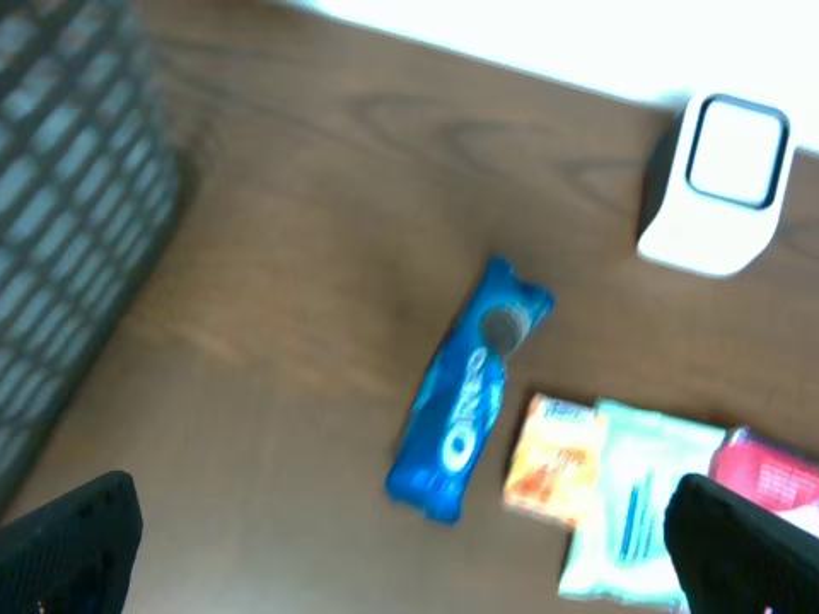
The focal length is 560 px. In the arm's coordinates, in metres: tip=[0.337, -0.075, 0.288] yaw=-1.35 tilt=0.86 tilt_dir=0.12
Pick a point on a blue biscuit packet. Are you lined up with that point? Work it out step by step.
Blue biscuit packet: at (458, 401)
Spot straight below the gripper: (344, 528)
Offset right in the picture ≈ 0.073 m
Offset up in the picture ≈ 0.081 m
Picture right, in the arm's axes = (cos(yaw), sin(yaw)) = (cos(-1.35), sin(-1.35)) = (0.219, -0.976)
Picture up, in the arm's axes = (-sin(yaw), cos(yaw)) = (0.976, 0.219)
Move = offset right × picture right + offset up × picture up = 0.073 × (0.219, -0.976) + 0.081 × (0.976, 0.219) = (0.095, -0.054) m
New position = tip + move = (0.337, -0.075) + (0.095, -0.054) = (0.432, -0.129) m
Distance to move = √(0.095² + (-0.054)²) = 0.109 m
Lined up (within 0.02 m)? 0.109 ≥ 0.02, so no
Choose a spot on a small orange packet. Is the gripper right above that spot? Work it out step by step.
Small orange packet: at (550, 488)
Spot straight below the gripper: (344, 528)
Offset right in the picture ≈ 0.132 m
Offset up in the picture ≈ 0.025 m
Picture right, in the arm's axes = (cos(yaw), sin(yaw)) = (cos(-1.35), sin(-1.35)) = (0.219, -0.976)
Picture up, in the arm's axes = (-sin(yaw), cos(yaw)) = (0.976, 0.219)
Move = offset right × picture right + offset up × picture up = 0.132 × (0.219, -0.976) + 0.025 × (0.976, 0.219) = (0.053, -0.123) m
New position = tip + move = (0.337, -0.075) + (0.053, -0.123) = (0.390, -0.198) m
Distance to move = √(0.053² + (-0.123)²) = 0.134 m
Lined up (within 0.02 m)? 0.134 ≥ 0.02, so no
